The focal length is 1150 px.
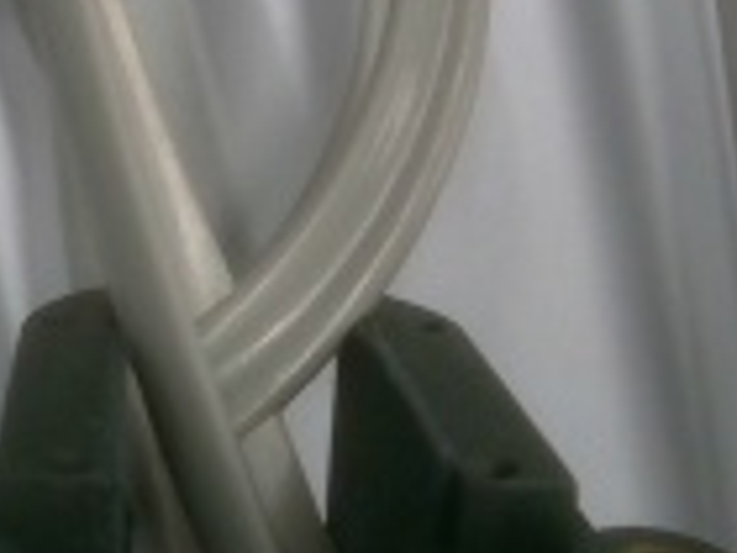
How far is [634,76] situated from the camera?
6.79 inches

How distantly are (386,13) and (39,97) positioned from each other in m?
0.043

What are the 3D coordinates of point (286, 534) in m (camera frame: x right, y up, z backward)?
(-0.006, -0.019, -0.084)

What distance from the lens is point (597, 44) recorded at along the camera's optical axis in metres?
0.171

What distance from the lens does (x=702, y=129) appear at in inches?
6.88

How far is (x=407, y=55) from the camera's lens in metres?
0.104

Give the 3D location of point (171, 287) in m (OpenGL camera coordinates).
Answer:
(-0.015, -0.001, -0.086)

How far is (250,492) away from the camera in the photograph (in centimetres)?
8.4

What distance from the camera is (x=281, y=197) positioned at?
0.132m

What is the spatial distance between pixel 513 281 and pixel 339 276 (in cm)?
6.3

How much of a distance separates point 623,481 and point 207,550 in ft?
0.266

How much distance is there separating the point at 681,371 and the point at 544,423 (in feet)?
0.074

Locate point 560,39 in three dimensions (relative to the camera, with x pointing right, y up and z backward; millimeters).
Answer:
(25, 33, -169)

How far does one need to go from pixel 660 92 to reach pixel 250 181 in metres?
0.070

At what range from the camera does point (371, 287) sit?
96 millimetres

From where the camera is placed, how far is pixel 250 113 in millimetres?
140

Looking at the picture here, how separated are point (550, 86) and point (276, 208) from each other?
0.052 m

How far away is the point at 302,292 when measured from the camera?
9.2cm
